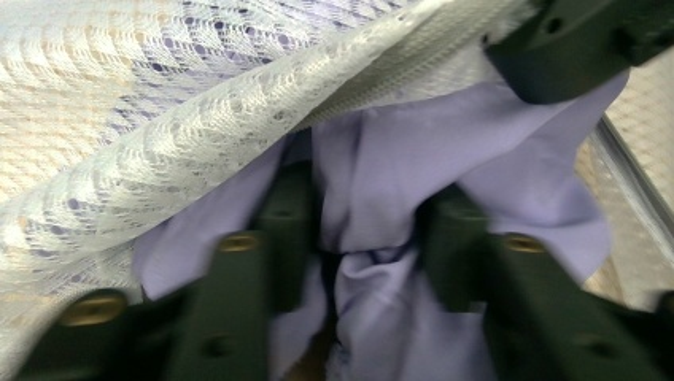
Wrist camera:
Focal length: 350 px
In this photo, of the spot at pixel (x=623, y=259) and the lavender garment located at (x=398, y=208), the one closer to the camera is the lavender garment located at (x=398, y=208).
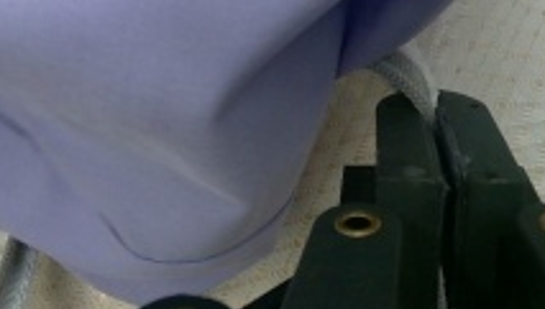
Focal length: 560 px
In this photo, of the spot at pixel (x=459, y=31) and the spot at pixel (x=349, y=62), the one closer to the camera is the spot at pixel (x=349, y=62).
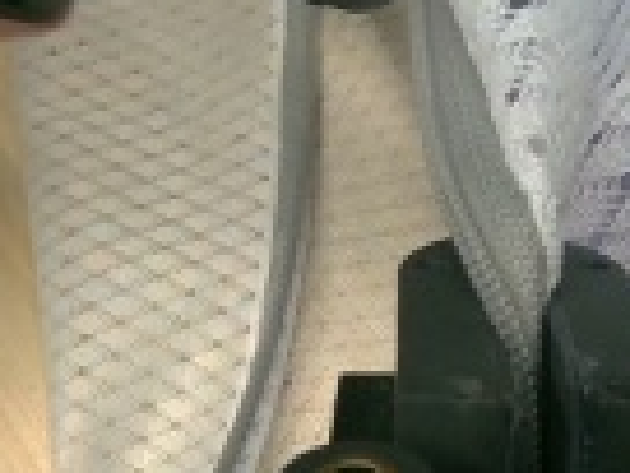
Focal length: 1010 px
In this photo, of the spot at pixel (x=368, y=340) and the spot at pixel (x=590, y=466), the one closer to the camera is the spot at pixel (x=590, y=466).
